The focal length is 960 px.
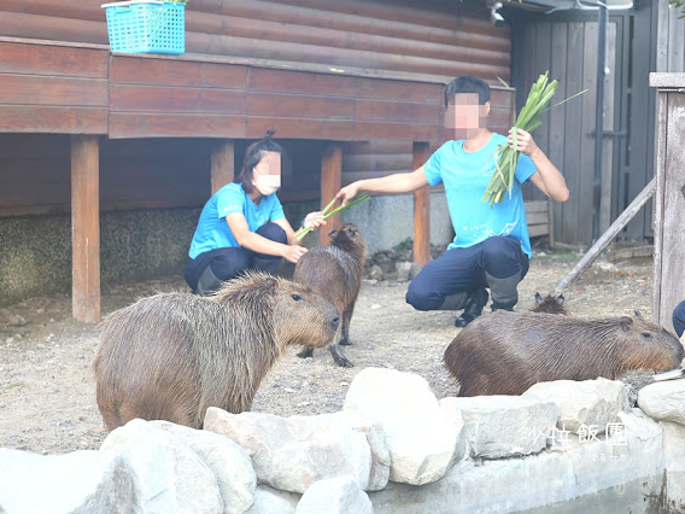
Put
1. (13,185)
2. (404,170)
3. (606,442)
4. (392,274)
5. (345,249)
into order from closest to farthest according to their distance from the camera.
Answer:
(606,442) < (345,249) < (13,185) < (392,274) < (404,170)

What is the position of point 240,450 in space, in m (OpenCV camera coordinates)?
(-0.29, 0.56, 2.78)

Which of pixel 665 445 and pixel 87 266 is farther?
pixel 87 266

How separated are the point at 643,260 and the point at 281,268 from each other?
11.7 ft

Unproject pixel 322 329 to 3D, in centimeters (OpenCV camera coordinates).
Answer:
(-8, 31, 404)

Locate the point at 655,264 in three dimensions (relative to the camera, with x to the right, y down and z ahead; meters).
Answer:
(1.51, 0.04, 4.65)

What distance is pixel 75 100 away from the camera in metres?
5.59

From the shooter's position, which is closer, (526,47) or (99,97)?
(99,97)

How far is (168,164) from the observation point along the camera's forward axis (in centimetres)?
777

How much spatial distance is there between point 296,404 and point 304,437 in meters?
1.48

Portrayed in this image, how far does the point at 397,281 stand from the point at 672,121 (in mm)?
3840

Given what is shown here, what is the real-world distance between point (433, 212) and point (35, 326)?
5.19 m

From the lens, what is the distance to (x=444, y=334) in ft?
19.5

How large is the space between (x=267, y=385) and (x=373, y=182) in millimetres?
1651

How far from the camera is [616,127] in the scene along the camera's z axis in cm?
1070

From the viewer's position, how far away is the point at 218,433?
2.95 m

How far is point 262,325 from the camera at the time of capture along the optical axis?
3.87m

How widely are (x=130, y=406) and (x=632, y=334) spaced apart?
6.91ft

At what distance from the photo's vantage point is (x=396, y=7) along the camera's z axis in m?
9.48

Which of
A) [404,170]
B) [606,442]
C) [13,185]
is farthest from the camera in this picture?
[404,170]

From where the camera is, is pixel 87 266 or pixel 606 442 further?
pixel 87 266

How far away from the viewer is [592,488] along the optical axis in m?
3.56

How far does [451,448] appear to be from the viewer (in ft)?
10.2
